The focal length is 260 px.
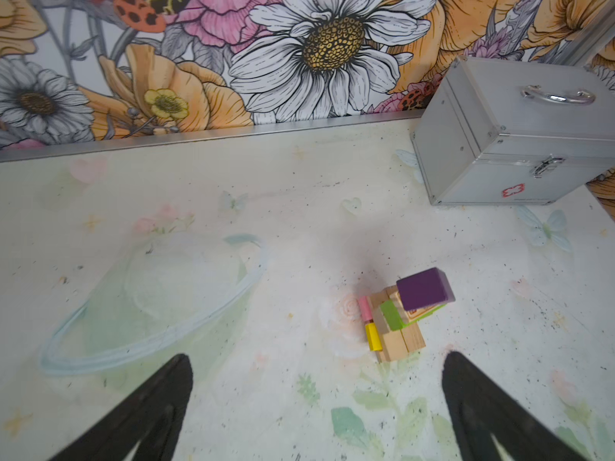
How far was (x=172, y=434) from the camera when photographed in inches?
3.45

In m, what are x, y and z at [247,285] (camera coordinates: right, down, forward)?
(-0.083, 0.071, 0.367)

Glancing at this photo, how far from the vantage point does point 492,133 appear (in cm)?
31.8

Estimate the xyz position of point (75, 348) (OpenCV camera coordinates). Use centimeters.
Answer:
(-26.9, 12.8, 32.0)

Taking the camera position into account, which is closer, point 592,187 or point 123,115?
point 123,115

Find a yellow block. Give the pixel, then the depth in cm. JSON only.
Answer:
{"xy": [373, 336], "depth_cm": 32.6}

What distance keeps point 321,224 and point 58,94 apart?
1.391ft

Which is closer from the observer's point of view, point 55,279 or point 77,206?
point 55,279

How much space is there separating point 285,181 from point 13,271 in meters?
0.37

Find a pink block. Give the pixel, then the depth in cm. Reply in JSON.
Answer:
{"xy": [365, 308], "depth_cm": 34.0}

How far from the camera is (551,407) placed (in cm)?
33.7

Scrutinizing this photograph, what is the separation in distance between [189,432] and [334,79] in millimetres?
527

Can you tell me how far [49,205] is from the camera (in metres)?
0.39

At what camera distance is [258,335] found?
34.3 centimetres

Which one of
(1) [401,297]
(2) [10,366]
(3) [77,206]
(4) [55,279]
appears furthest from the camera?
(3) [77,206]

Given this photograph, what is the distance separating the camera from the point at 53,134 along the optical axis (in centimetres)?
44.1

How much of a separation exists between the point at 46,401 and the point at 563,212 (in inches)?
32.28

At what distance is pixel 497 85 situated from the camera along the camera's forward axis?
35.1 centimetres

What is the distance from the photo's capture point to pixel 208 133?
48.5 centimetres
